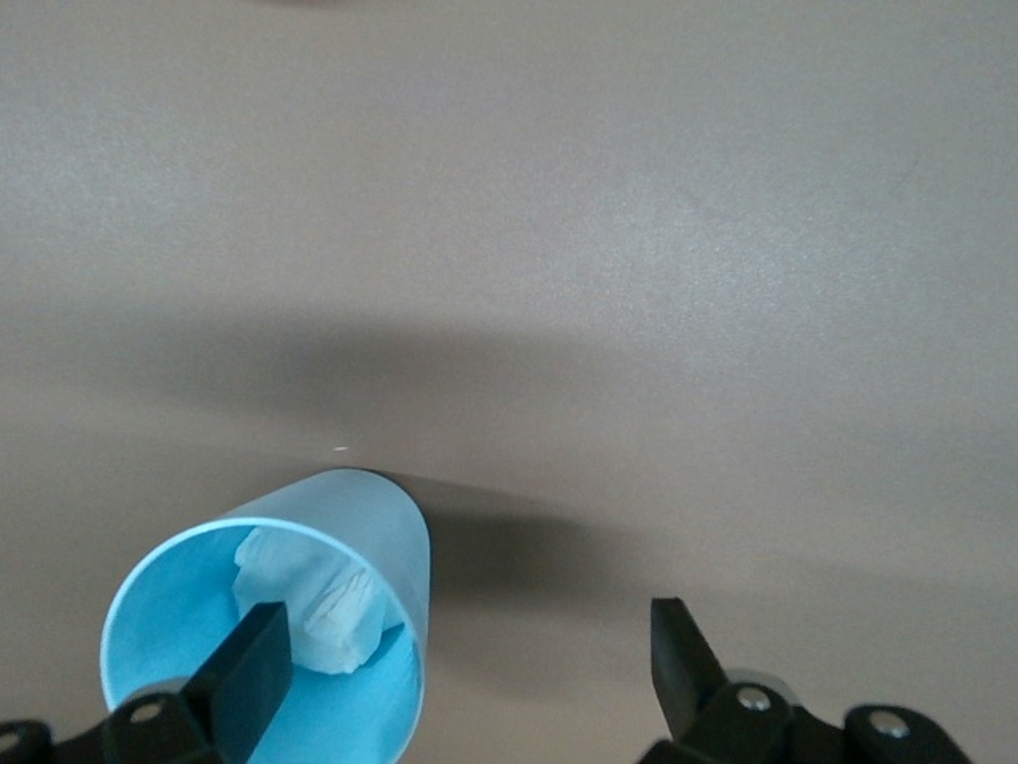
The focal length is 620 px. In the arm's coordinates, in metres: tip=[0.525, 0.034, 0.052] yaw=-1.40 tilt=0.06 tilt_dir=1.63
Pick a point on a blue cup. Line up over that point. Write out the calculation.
Blue cup: at (170, 613)
Going straight down, the gripper lands at: (490, 535)
Gap right in the picture: about -0.088 m
Gap up in the picture: about -0.006 m
Picture right, in the arm's axes = (cos(yaw), sin(yaw)) = (cos(-1.40), sin(-1.40)) = (0.170, -0.985)
Picture up, in the arm's axes = (-sin(yaw), cos(yaw)) = (0.985, 0.170)
Move = gap right * picture right + gap up * picture up = -0.088 * (0.170, -0.985) + (-0.006) * (0.985, 0.170) = (-0.021, 0.086) m
New position = tip + move = (0.525, 0.034) + (-0.021, 0.086) = (0.504, 0.120) m
Length of the move = sqrt((-0.021)^2 + 0.086^2) = 0.089 m
Lined up before the move (within 0.02 m)? 0.089 >= 0.02, so no
